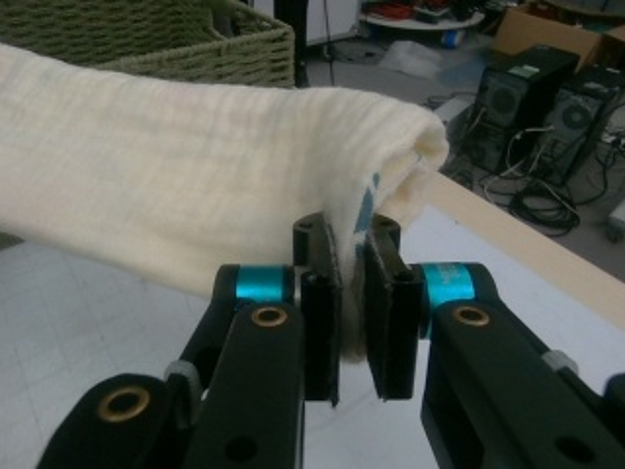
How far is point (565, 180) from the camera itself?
154.2 cm

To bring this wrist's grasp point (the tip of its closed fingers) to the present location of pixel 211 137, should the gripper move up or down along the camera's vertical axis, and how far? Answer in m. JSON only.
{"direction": "up", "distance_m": 0.035}

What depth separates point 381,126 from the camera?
0.326 feet

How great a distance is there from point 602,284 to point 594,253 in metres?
1.168

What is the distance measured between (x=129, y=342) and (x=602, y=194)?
175.0 cm

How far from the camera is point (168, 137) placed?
127 mm

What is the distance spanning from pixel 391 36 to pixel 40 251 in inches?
113.01

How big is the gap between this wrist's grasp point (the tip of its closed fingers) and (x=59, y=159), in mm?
98

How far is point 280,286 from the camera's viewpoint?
0.077 meters

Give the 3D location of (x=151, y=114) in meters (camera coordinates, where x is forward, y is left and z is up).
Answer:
(0.132, 0.051, 0.038)

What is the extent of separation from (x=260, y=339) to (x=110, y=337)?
0.252 m

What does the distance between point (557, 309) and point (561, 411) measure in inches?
11.72

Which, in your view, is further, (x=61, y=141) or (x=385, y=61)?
(x=385, y=61)

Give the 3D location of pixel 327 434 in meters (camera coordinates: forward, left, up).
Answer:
(0.235, -0.008, -0.111)

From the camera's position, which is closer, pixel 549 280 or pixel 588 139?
pixel 549 280

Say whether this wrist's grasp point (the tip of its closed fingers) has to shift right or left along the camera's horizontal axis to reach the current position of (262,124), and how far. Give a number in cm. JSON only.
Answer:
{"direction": "left", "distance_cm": 1.9}

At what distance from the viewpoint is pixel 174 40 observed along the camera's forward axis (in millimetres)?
564

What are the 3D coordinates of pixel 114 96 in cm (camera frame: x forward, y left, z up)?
(14.0, 6.7, 4.6)

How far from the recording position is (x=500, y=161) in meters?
1.566

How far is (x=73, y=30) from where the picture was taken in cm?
48.6

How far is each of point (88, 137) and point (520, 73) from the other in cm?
156.6

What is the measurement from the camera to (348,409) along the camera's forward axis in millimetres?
246

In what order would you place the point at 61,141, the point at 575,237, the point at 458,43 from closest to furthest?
1. the point at 61,141
2. the point at 575,237
3. the point at 458,43

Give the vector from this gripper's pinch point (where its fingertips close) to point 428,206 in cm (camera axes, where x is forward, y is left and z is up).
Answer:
(28.0, -10.1, 3.2)

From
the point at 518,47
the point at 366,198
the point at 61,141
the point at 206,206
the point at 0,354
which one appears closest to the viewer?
the point at 366,198

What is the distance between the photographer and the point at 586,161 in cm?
172.2
